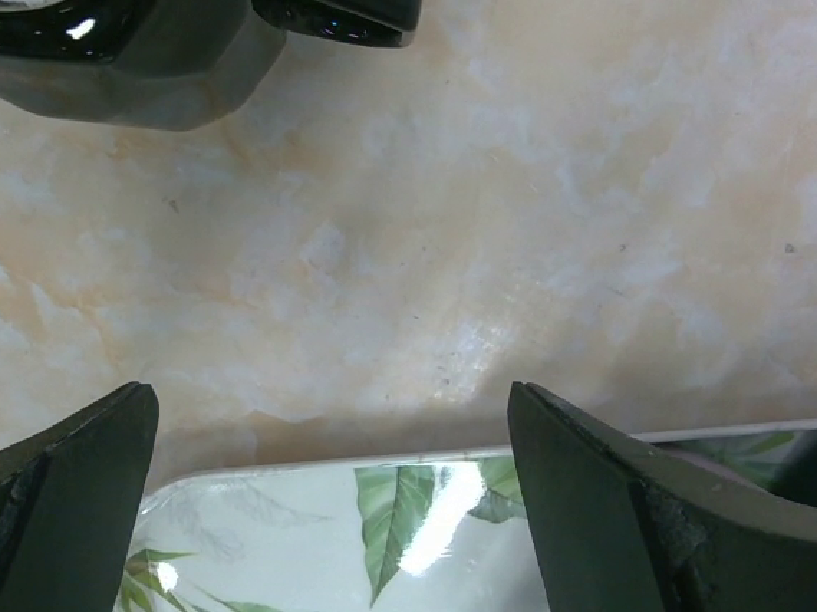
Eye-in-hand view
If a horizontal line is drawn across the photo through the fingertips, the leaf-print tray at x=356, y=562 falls below it.
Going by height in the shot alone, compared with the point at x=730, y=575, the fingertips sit higher.
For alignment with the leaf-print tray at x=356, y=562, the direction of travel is right.
